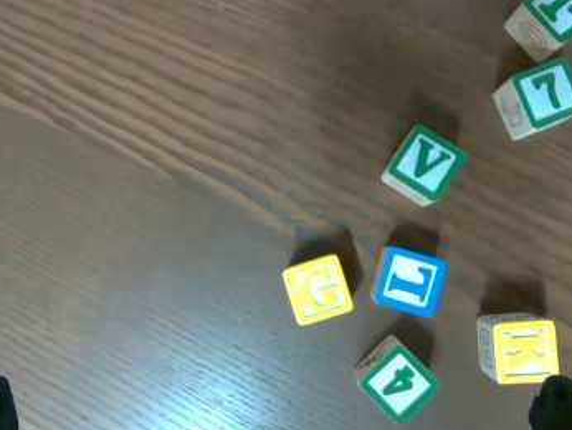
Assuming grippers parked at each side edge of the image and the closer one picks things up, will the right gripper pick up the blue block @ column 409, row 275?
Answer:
Yes.
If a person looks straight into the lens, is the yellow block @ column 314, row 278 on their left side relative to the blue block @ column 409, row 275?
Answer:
No.
